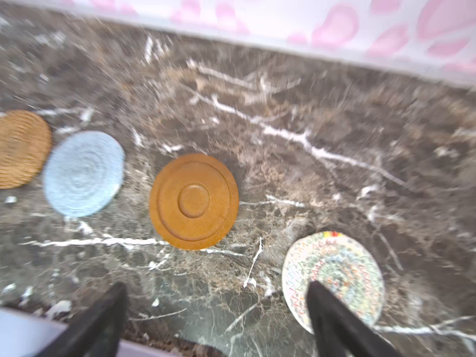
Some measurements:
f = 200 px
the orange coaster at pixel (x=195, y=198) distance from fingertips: 6.1 in
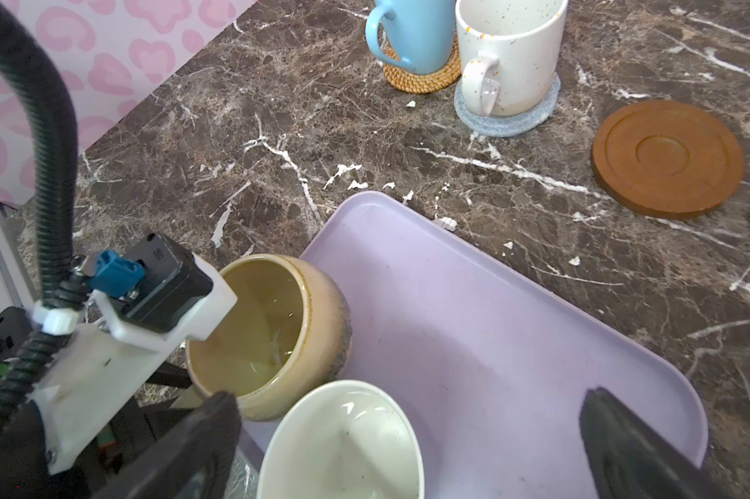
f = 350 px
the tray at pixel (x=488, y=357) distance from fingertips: 7.4 in
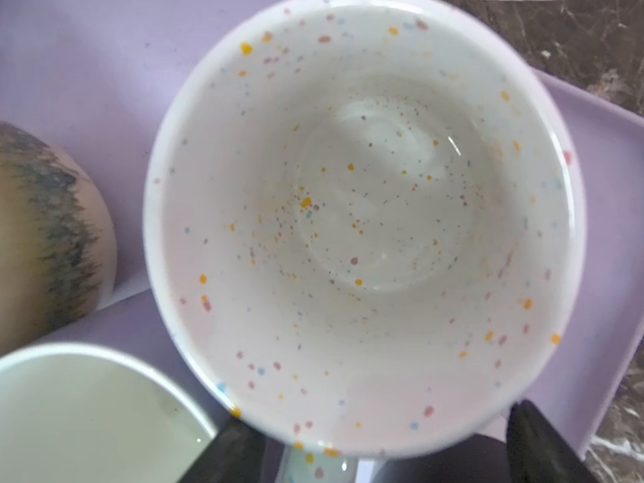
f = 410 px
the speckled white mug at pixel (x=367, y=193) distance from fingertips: 3.0 in
